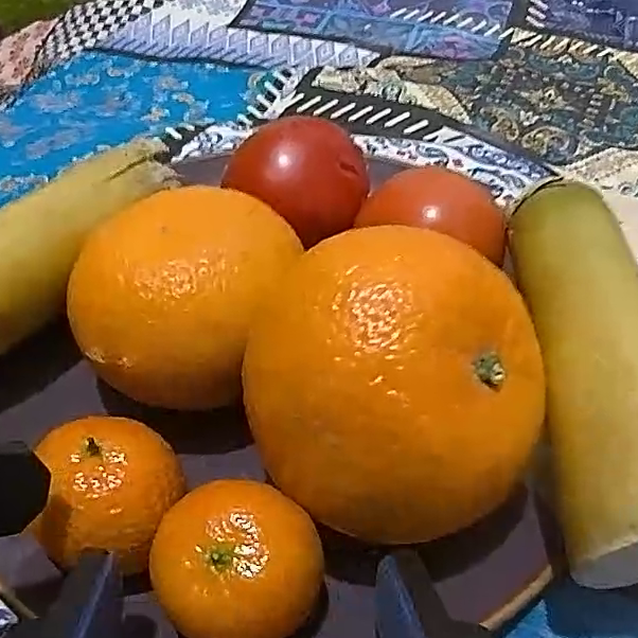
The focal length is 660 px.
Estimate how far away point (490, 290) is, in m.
0.12
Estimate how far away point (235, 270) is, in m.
0.15
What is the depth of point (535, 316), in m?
0.14
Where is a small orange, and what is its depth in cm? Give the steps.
Position in the image: (236, 556)
Opposite edges: (149, 566), (322, 566)
Apparent size = 322 − 149 = 173 px
Physical size ≈ 3.4 cm
Depth = focal length × physical size ÷ apparent size = 660 × 3.4 ÷ 173 = 13.0 cm
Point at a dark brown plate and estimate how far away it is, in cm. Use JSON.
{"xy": [489, 570], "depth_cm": 13.5}
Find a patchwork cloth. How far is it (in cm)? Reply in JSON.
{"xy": [530, 64], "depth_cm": 35.7}
